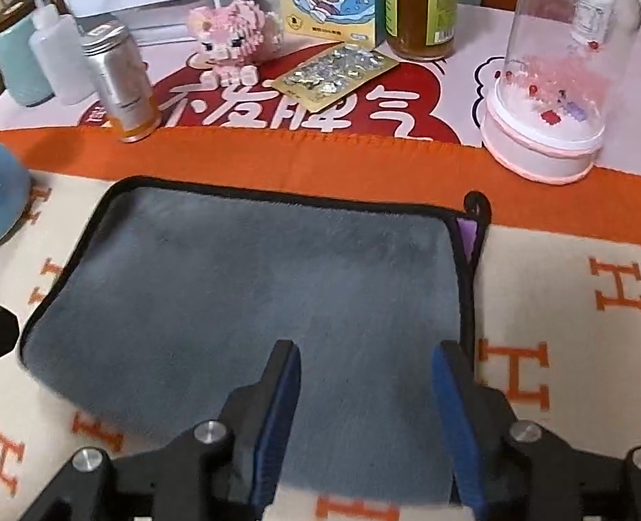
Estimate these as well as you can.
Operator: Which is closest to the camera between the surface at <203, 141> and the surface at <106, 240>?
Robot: surface at <106, 240>
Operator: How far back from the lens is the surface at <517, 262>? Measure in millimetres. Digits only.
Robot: 265
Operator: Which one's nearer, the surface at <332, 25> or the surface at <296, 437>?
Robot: surface at <296, 437>
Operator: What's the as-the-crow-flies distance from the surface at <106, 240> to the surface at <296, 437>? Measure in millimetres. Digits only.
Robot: 206
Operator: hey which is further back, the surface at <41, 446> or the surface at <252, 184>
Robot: surface at <252, 184>
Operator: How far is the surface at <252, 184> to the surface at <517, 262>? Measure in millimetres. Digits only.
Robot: 206
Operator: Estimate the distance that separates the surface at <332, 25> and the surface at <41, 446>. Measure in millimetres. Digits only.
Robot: 478
